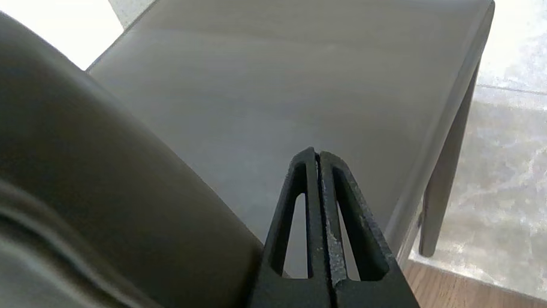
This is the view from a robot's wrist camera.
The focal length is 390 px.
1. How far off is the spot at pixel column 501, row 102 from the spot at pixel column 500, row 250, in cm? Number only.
47.9
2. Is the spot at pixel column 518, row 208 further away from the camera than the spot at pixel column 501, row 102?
no
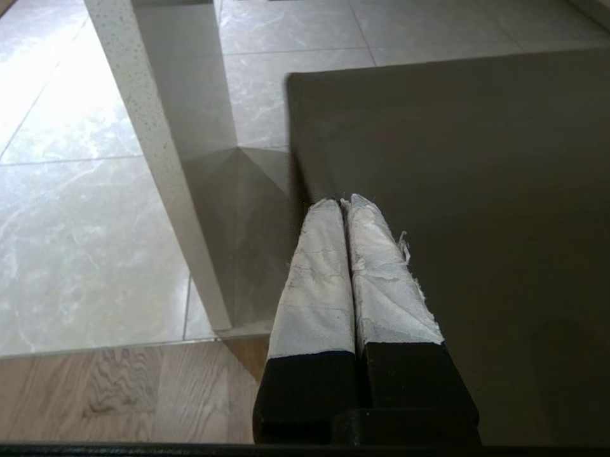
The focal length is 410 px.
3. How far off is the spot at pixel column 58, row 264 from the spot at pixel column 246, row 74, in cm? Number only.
97.3
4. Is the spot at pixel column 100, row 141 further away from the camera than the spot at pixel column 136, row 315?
yes
